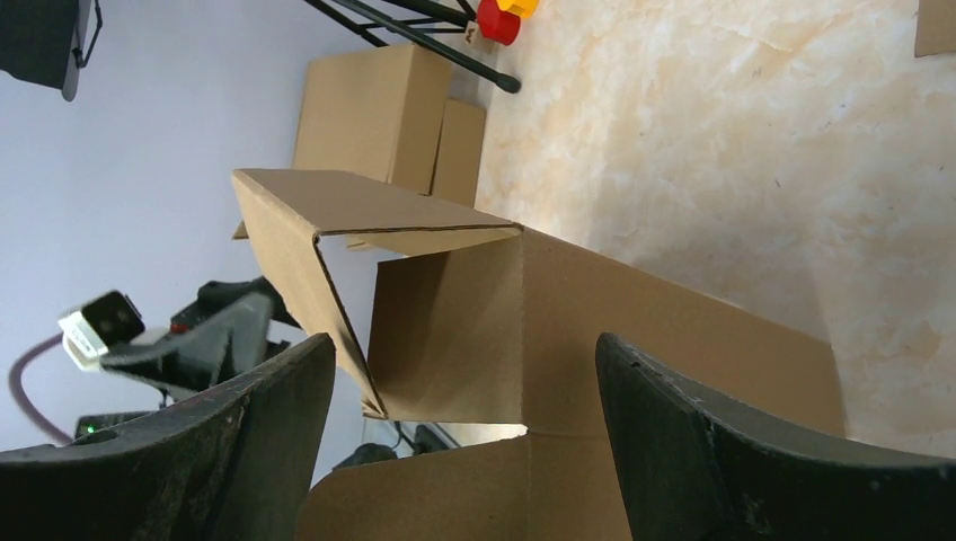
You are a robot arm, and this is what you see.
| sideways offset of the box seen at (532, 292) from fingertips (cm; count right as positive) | 2.1 |
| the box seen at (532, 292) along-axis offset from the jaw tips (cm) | 1.3 |
